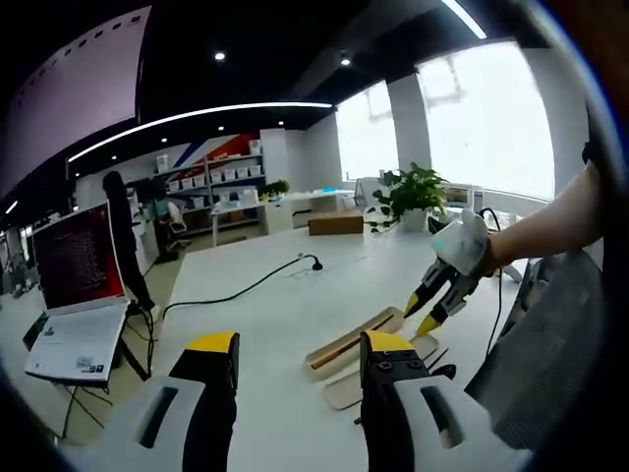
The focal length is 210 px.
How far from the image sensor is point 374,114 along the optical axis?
3455 mm

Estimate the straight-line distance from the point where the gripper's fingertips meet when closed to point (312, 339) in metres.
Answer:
0.322

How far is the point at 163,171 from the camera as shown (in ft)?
16.073

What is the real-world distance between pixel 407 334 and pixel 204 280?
2.297 ft

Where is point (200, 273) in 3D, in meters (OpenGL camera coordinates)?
(-0.461, -0.147, -0.788)

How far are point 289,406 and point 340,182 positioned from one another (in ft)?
17.074

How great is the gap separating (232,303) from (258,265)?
0.284m

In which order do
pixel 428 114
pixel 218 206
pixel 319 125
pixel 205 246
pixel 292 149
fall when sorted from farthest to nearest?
pixel 292 149 → pixel 319 125 → pixel 205 246 → pixel 218 206 → pixel 428 114

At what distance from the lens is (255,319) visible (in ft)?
1.596

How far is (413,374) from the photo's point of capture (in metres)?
0.063

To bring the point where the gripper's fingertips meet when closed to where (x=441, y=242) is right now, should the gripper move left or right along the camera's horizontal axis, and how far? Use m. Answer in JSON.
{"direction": "right", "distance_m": 0.178}

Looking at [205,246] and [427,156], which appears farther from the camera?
[205,246]

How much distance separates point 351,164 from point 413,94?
231.2cm

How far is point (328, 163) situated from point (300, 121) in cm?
193.2

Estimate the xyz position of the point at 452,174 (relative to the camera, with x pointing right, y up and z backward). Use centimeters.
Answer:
(205.4, 92.2, -234.9)

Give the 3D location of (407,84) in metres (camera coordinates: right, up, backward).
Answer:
(1.641, 2.580, -2.453)

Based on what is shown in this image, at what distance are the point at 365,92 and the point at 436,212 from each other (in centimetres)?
382.8

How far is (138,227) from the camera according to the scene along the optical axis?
9.863 feet

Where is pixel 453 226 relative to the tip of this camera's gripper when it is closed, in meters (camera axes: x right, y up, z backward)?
(0.193, 0.067, -0.102)

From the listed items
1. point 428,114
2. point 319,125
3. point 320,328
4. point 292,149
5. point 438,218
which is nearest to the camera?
point 320,328

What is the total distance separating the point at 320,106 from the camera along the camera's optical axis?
4536 millimetres

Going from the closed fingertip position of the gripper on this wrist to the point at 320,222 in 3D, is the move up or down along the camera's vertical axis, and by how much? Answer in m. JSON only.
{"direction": "up", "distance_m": 0.139}

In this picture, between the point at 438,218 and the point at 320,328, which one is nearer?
the point at 320,328

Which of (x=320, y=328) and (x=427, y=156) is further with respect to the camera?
(x=427, y=156)

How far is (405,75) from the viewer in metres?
2.417

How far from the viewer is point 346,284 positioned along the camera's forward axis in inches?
24.17

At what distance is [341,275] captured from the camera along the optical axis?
0.670 metres
